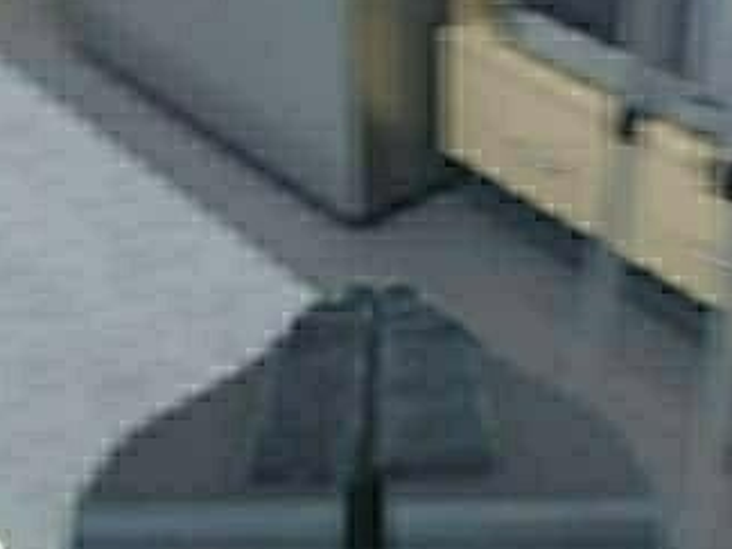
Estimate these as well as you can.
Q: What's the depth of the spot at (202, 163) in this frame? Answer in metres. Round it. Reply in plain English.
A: 2.3 m from the camera.
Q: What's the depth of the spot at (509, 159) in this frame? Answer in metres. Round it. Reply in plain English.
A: 2.1 m from the camera.
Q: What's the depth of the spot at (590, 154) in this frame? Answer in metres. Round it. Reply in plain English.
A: 2.0 m from the camera.
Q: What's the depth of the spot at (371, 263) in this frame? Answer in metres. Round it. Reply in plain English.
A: 2.1 m from the camera.
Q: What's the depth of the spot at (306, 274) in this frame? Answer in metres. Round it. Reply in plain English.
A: 2.1 m from the camera.
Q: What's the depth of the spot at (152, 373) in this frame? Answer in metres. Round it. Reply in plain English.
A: 1.9 m from the camera.
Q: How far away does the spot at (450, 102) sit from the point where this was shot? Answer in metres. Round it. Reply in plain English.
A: The camera is 2.1 m from the spot at (450, 102).
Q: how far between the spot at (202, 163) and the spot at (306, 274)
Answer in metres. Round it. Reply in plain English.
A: Roughly 0.3 m in a straight line.
